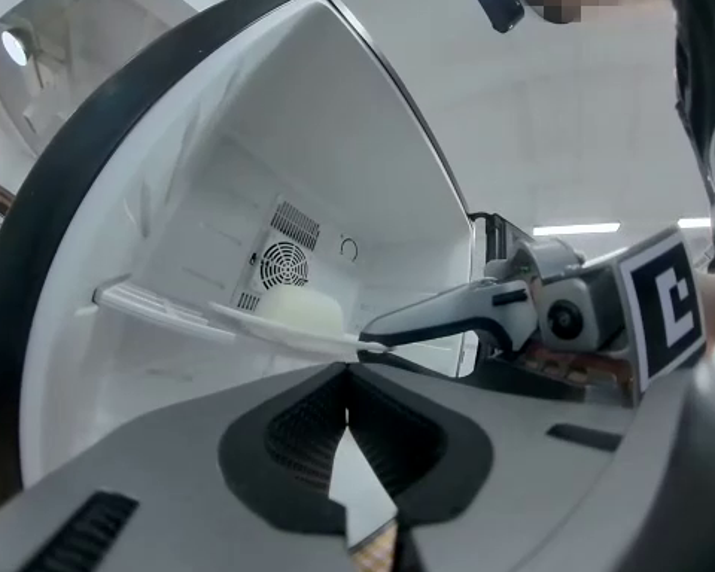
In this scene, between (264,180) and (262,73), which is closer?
(262,73)

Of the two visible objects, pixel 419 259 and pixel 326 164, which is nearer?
pixel 326 164

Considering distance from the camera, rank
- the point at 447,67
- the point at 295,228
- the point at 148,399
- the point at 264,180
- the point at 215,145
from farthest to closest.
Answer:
the point at 447,67
the point at 295,228
the point at 264,180
the point at 215,145
the point at 148,399

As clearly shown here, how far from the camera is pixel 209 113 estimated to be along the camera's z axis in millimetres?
87

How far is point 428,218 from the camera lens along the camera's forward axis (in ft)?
1.123

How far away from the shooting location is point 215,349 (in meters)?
0.248

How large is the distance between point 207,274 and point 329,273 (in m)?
0.201

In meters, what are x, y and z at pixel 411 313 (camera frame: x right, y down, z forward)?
(0.035, 0.018, 0.146)

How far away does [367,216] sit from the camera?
36.9cm

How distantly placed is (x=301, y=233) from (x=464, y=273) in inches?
10.23

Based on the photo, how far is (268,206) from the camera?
0.290 metres

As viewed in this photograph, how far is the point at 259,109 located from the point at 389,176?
0.178 metres

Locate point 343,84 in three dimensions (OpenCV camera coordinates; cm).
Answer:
(-1.0, -18.4, 15.8)

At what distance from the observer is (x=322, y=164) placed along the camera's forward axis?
10.55 inches

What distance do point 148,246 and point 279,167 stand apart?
20.1 centimetres

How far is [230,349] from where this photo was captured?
0.264 meters

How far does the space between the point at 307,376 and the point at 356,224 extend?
33.7 cm

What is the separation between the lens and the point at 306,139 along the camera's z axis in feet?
0.751

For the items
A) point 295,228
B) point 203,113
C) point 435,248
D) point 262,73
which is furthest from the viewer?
point 435,248

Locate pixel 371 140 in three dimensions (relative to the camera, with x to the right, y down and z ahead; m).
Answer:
(0.018, -0.161, 0.220)

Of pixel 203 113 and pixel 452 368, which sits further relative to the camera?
pixel 452 368

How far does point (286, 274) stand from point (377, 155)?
0.675 ft

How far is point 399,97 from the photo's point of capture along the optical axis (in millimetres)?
166
